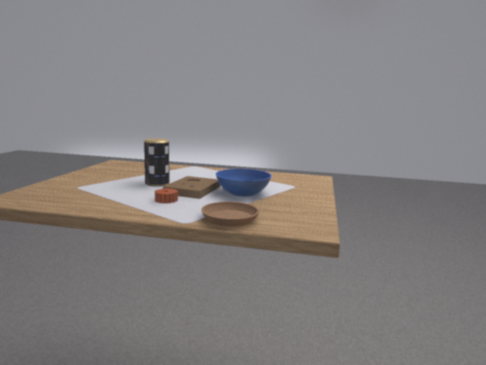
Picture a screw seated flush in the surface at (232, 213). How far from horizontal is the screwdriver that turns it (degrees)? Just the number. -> 89
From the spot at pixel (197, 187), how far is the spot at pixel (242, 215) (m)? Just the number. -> 0.20
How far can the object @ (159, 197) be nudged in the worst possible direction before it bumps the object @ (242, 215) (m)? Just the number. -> 0.10
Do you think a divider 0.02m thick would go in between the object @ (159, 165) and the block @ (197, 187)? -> Yes.
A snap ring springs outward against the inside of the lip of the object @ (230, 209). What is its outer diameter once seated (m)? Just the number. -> 0.11
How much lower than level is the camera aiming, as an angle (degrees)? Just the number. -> 13
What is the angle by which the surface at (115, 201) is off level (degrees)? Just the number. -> 2
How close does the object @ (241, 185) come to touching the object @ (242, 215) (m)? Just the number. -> 0.08
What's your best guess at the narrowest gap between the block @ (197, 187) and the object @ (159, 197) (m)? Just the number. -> 0.02
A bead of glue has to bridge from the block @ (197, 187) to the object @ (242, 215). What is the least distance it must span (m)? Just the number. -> 0.10
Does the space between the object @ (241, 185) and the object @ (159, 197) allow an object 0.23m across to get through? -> No.
